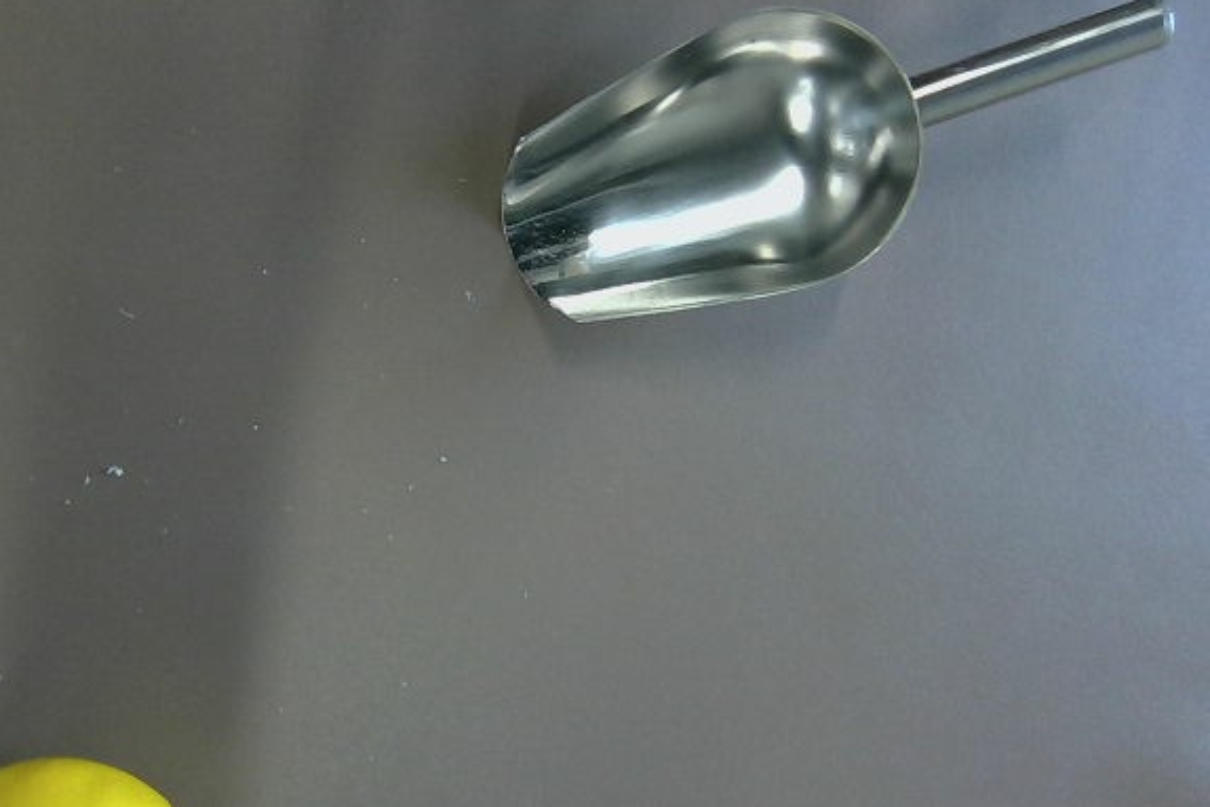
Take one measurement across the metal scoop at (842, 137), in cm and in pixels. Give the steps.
Physical span ≈ 8.7 cm
Edge pixels: (779, 10), (890, 233)
Apparent span = sqrt((890 - 779)^2 + (233 - 10)^2) = 249 px
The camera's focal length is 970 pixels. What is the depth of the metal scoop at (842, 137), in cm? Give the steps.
Depth = focal length * physical span / apparent span = 970 * 8.7 / 249 = 33.9 cm
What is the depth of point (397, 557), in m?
0.369
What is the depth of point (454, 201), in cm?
36.6
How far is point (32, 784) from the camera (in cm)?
32.0
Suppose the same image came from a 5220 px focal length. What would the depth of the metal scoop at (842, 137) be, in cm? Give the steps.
Depth = focal length * physical span / apparent span = 5220 * 8.7 / 249 = 182.4 cm
